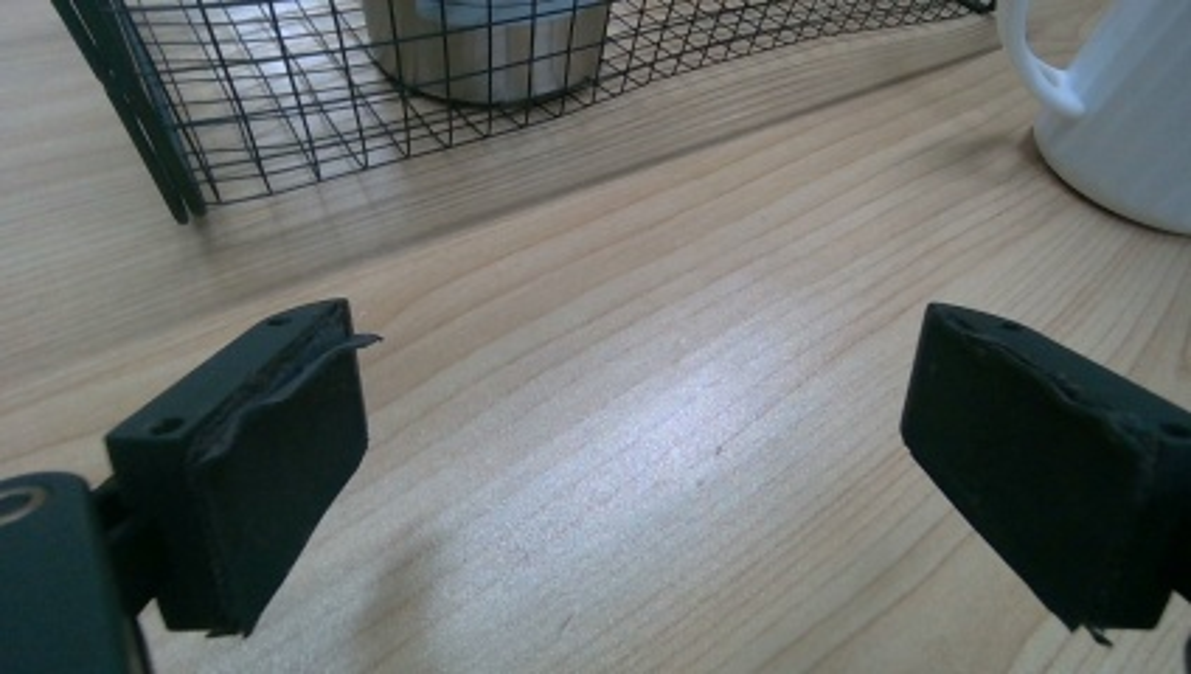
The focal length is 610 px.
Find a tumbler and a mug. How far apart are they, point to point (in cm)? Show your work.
Tumbler: at (484, 49), depth ≈ 18.8 cm
Mug: at (1122, 127), depth ≈ 19.2 cm
Offset across the image ≈ 20.3 cm
Depth offset = 19.2 − 18.8 = 0.4 cm
Distance = √(offset across the image² + depth offset²) = √(20.3² + 0.4²) = 20.3 cm
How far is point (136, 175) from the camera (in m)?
0.173
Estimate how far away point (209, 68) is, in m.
0.205
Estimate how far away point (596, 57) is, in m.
0.215
